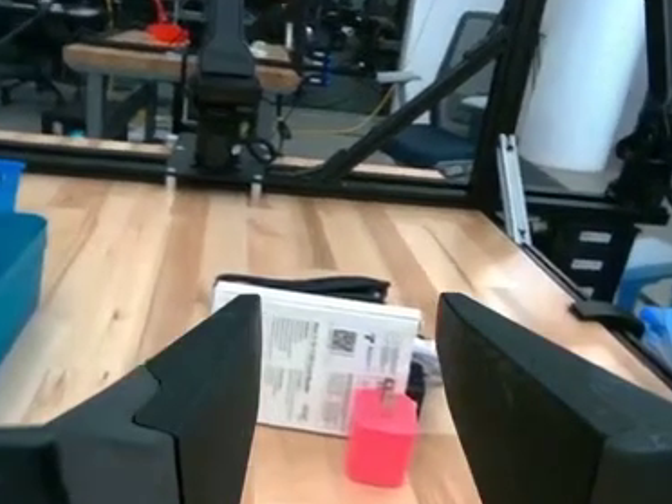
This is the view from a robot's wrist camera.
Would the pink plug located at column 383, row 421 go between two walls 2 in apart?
yes
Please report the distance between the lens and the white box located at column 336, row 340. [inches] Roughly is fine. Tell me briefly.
Depth: 13 in.
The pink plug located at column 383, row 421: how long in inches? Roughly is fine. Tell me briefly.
around 2 in
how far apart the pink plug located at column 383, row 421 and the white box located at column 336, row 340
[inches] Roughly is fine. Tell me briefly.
Straight line: 2 in.
